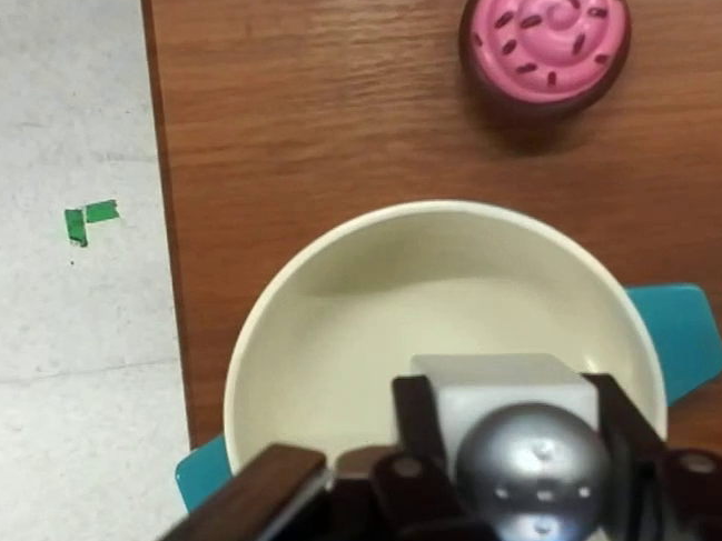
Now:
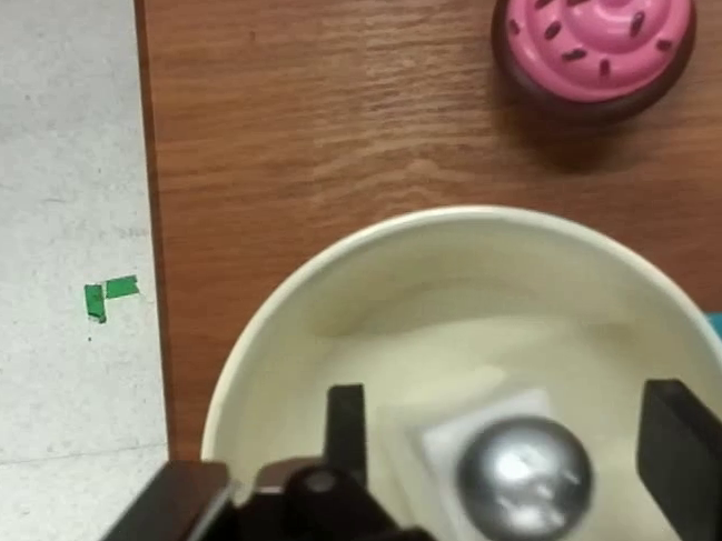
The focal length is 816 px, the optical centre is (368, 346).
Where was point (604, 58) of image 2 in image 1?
[551, 70]
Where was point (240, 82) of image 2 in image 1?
[240, 71]
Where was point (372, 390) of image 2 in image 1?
[357, 339]
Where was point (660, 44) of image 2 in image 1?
[598, 58]
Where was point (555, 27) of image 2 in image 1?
[511, 44]
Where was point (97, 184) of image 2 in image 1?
[72, 108]
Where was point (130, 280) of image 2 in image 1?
[110, 204]
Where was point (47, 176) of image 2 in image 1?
[21, 99]
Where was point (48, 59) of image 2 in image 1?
out of view
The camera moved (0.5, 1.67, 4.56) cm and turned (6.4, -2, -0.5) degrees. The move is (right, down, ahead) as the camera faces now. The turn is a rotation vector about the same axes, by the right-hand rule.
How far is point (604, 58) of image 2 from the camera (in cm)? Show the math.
Match in image 1: (551, 70)
Lens distortion: small
Corrected for the turn = (551, 70) rotated by (-6.4, 2, 0.5) degrees = (577, 168)
Parallax in y = 168 - 58 = 110 px
Pixels from centre = 168 - 346 = -178 px
Depth = (focal length * move down - pixels from centre * move ahead) / parallax = (816 * 1.67 - (-178) * 4.56) / 110 = (1362.72 - (-811.68)) / 110 = 2174.4 / 110 = 19.8 cm
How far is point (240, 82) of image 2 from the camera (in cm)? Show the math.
Match in image 1: (240, 71)
Lens distortion: small
Corrected for the turn = (240, 71) rotated by (-6.4, 2, 0.5) degrees = (274, 169)
Parallax in y = 169 - 82 = 87 px
Pixels from centre = 169 - 346 = -177 px
Depth = (focal length * move down - pixels from centre * move ahead) / parallax = (816 * 1.67 - (-177) * 4.56) / 87 = (1362.72 - (-807.12)) / 87 = 2169.84 / 87 = 24.9 cm
